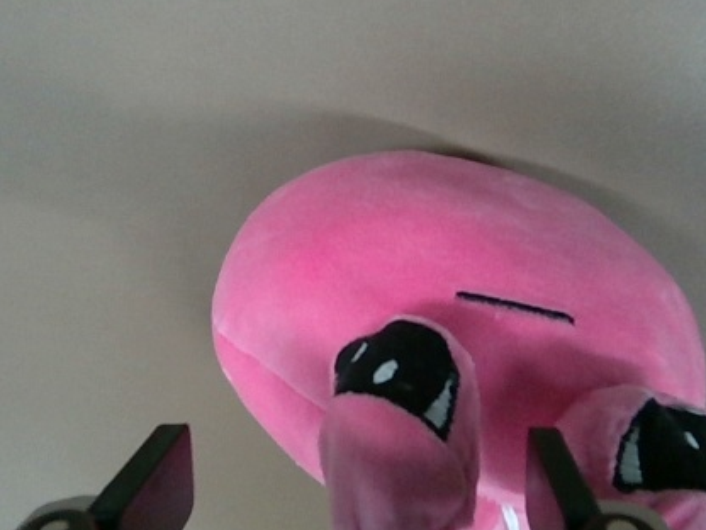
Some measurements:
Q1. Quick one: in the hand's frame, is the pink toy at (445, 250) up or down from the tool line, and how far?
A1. 52 millimeters up

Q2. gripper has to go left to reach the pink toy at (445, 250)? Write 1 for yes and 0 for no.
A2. 0

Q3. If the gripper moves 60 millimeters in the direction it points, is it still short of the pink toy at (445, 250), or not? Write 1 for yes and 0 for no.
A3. 0

